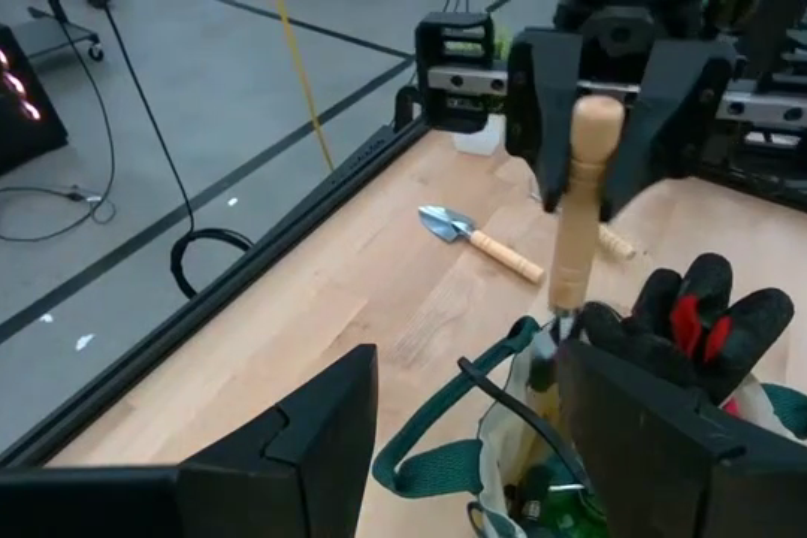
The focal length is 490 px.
Estimate the left/right move needed to align the gripper with the red-and-black glove. Roughly is fine. Tell me briefly.
Answer: Maybe 13 cm right.
What is the remaining forward travel for the fingers to reach the red-and-black glove? Roughly is fine. Tell me briefly.
Answer: 13 cm ahead.
